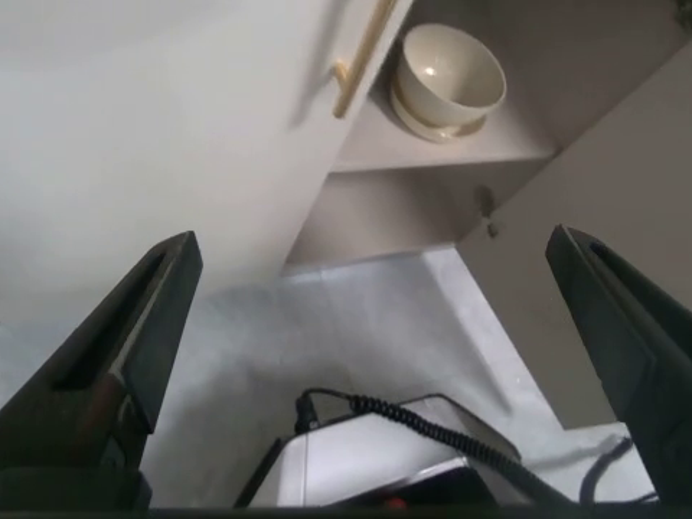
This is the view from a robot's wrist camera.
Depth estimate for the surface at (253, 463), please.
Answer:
76.8 cm
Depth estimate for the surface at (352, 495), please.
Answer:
56.7 cm
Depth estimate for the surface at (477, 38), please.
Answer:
74.9 cm
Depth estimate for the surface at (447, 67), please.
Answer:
65.4 cm
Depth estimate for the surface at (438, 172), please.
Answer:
94.0 cm
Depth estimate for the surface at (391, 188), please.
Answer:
91.1 cm
